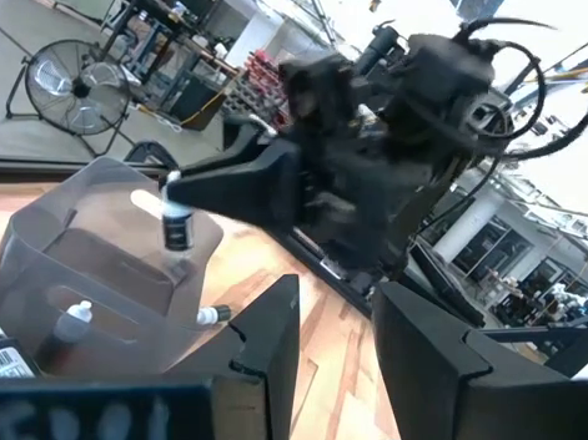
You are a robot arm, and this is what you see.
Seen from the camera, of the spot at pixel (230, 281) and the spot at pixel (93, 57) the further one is the spot at pixel (93, 57).
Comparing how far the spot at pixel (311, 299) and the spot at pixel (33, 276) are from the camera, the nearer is the spot at pixel (33, 276).
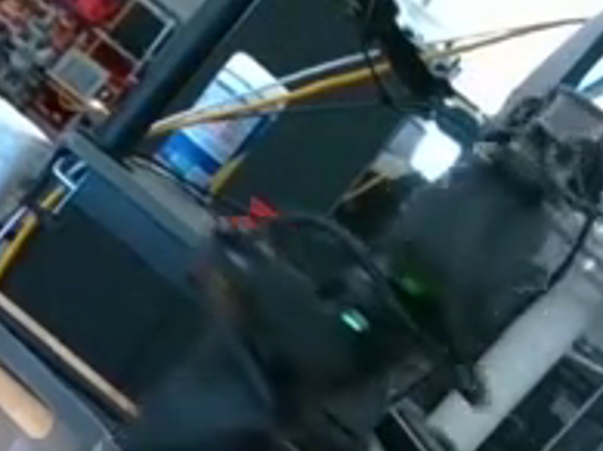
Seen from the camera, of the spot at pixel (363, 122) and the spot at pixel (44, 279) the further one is the spot at pixel (363, 122).
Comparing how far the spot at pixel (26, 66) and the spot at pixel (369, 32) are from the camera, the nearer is the spot at pixel (369, 32).
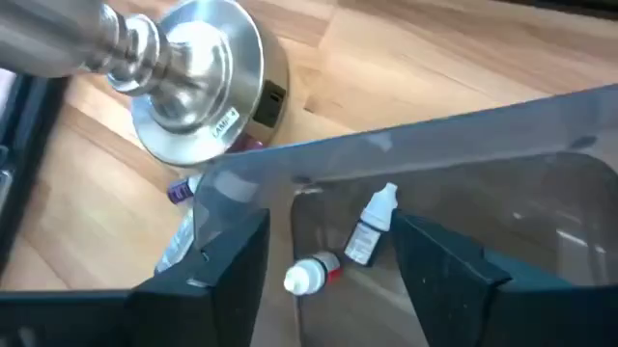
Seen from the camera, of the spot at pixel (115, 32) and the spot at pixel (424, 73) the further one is the spot at pixel (424, 73).
